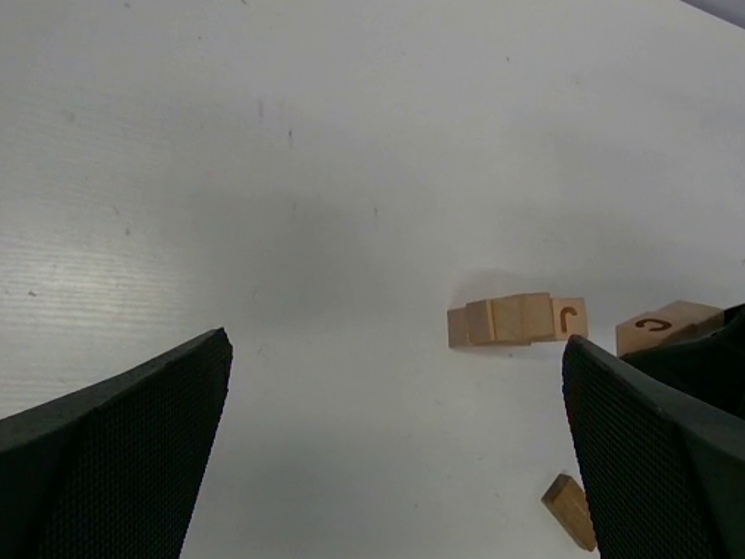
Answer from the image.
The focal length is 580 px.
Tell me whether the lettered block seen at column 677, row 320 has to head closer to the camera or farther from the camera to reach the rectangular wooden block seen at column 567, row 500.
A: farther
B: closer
A
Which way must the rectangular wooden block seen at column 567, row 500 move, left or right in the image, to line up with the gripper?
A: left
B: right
A
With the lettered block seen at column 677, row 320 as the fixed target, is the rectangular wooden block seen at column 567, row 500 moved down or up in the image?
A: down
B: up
B
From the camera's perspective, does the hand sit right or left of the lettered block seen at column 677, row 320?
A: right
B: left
B
